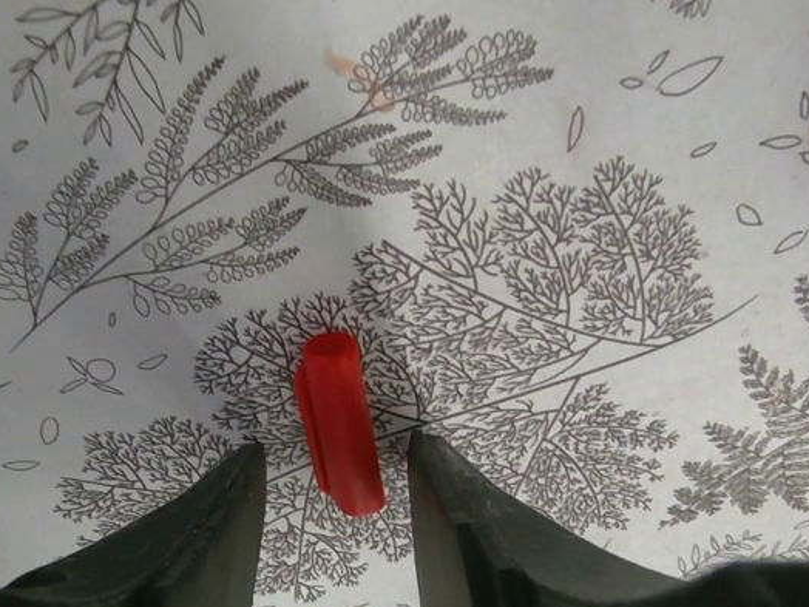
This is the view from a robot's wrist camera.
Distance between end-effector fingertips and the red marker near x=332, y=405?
0.7 inches.
